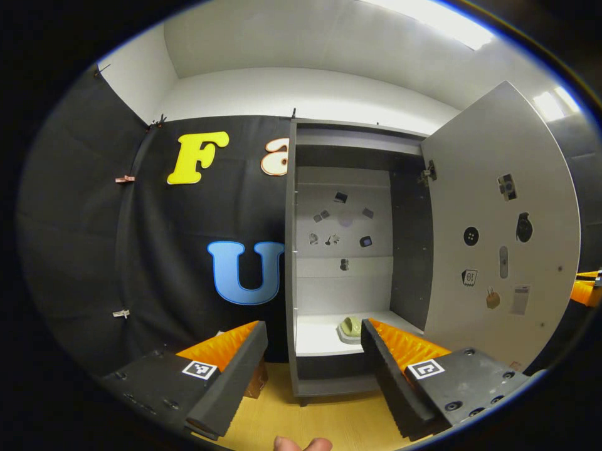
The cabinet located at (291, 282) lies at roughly 0.38 meters from the camera.
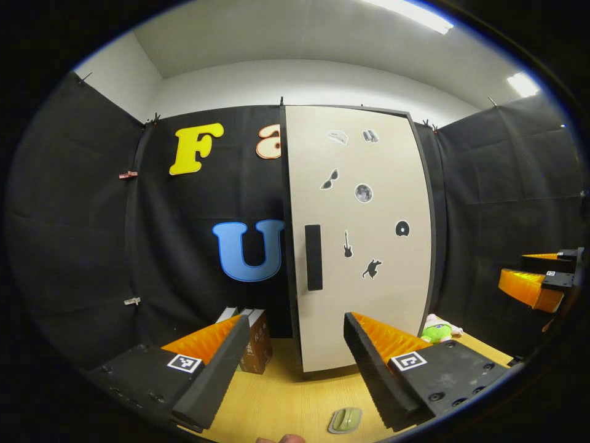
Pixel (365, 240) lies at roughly 0.39 meters from the camera.
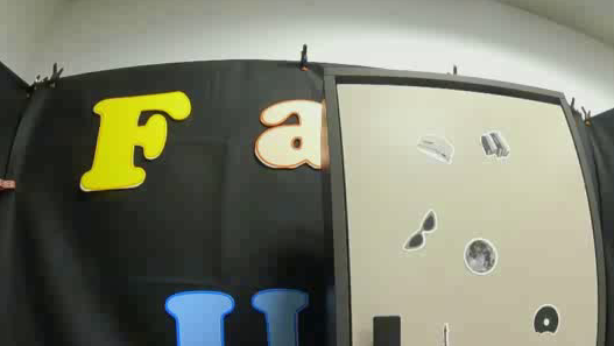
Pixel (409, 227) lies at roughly 0.42 meters from the camera.
